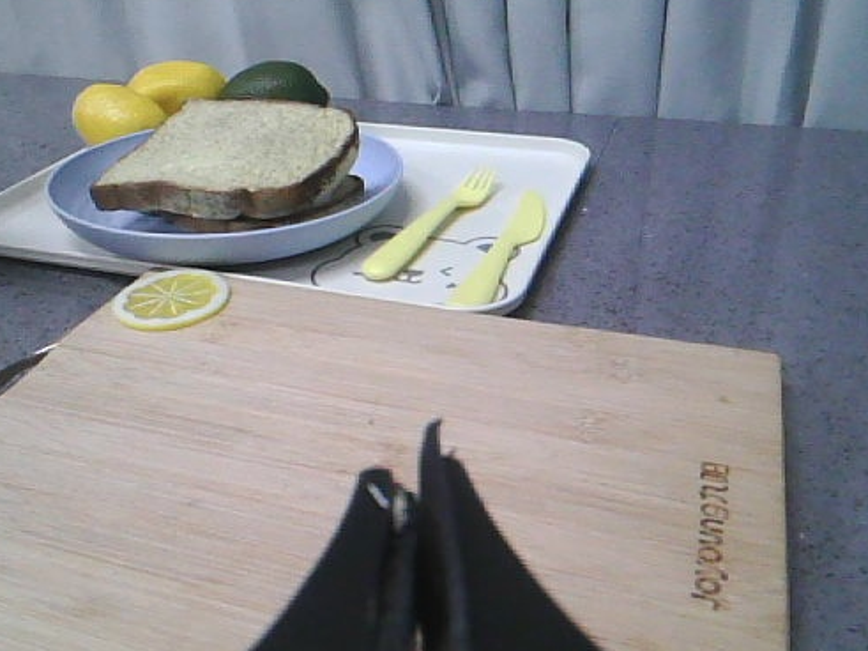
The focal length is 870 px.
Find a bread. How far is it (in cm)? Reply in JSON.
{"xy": [223, 158], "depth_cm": 50.6}
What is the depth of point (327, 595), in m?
0.082
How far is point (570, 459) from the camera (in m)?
0.331
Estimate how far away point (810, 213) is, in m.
0.551
